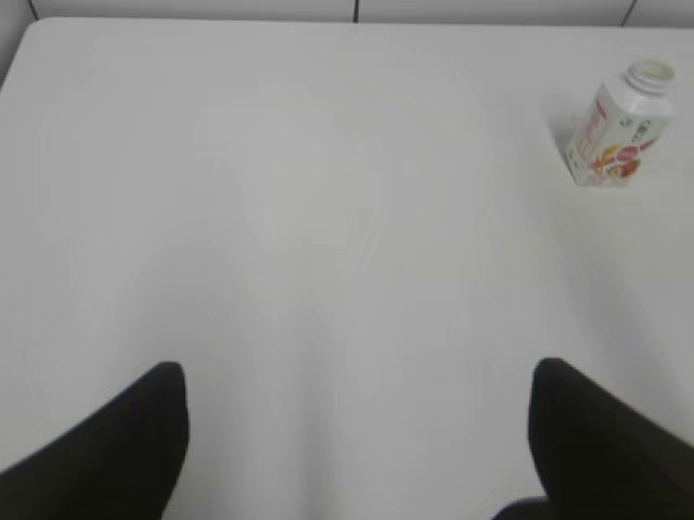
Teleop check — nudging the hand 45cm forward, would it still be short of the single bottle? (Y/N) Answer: N
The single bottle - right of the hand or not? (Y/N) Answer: Y
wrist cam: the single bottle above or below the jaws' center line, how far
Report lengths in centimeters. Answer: up 0.4cm
